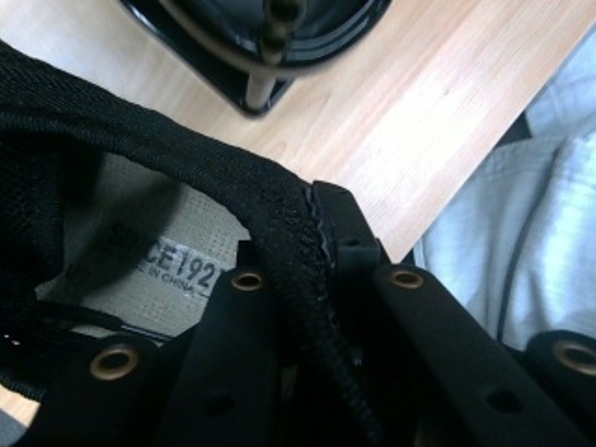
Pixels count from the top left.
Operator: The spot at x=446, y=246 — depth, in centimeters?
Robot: 38.6 cm
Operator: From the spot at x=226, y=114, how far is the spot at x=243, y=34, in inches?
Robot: 4.5 in
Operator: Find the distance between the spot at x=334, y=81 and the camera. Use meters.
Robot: 0.300 m
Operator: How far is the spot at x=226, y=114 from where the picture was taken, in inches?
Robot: 11.3 in
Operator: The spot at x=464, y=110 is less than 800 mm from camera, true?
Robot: yes
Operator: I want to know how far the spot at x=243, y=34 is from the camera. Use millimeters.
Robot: 175 mm
